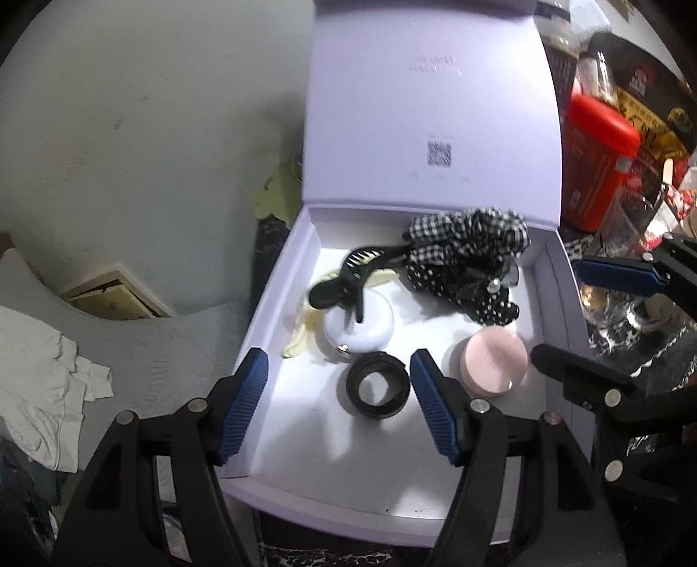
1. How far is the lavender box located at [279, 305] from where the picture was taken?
19.4 cm
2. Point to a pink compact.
[492, 367]
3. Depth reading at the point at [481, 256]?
17.2 cm
